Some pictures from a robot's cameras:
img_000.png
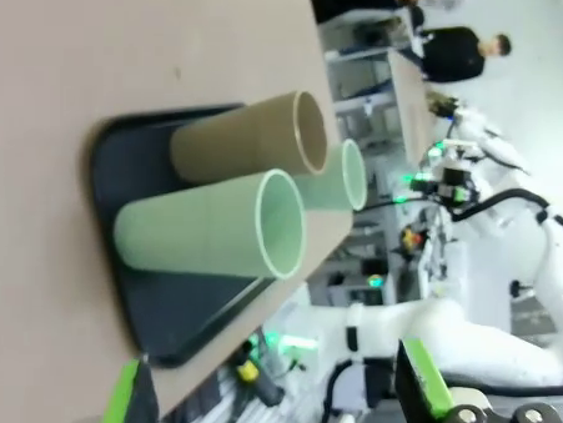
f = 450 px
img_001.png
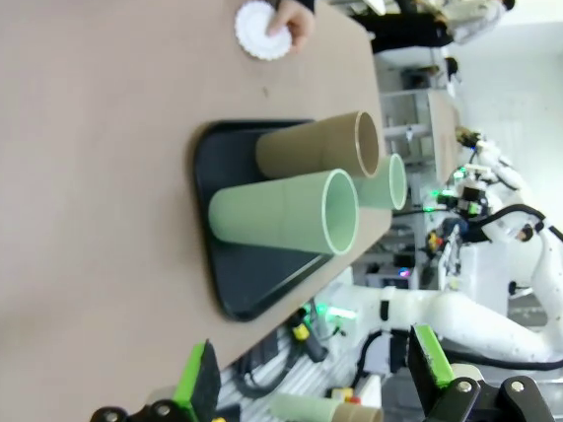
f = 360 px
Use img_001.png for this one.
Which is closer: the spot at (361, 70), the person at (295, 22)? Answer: The person at (295, 22)
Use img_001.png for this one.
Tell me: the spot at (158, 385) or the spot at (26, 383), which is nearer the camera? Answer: The spot at (26, 383)
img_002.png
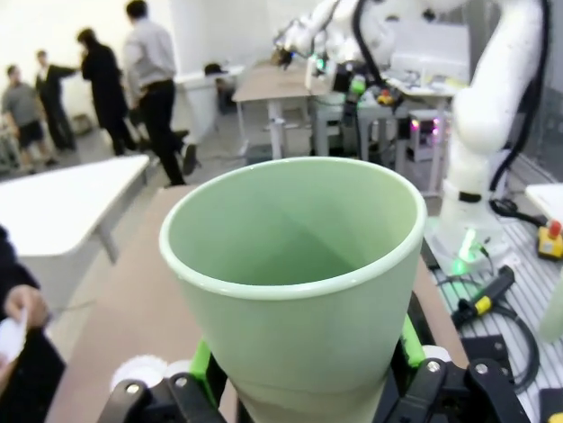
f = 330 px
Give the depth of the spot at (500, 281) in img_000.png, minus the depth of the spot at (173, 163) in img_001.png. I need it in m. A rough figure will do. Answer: 1.8 m
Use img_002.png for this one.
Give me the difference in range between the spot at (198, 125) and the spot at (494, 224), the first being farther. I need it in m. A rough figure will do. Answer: Roughly 2.5 m
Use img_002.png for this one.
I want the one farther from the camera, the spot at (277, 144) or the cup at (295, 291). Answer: The spot at (277, 144)
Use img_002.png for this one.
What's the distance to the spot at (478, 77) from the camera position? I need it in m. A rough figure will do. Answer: Roughly 0.5 m
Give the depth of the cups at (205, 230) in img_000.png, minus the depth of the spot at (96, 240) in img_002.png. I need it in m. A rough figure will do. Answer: -1.7 m
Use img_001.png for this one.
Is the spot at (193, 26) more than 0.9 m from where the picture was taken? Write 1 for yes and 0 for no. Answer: 0
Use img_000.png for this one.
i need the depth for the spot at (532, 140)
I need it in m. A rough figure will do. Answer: Roughly 4.2 m
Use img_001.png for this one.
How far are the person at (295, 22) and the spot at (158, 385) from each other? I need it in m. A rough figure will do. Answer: Roughly 0.6 m
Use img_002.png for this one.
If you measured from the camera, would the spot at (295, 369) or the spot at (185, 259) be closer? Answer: The spot at (295, 369)
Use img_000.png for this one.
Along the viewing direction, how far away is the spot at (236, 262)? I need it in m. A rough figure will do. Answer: Roughly 0.3 m
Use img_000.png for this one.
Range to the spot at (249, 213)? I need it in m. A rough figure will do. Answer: Roughly 0.3 m
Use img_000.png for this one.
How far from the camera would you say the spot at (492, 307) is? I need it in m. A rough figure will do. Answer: Roughly 2.2 m
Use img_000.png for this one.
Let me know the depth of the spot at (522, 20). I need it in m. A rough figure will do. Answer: Roughly 4.1 m
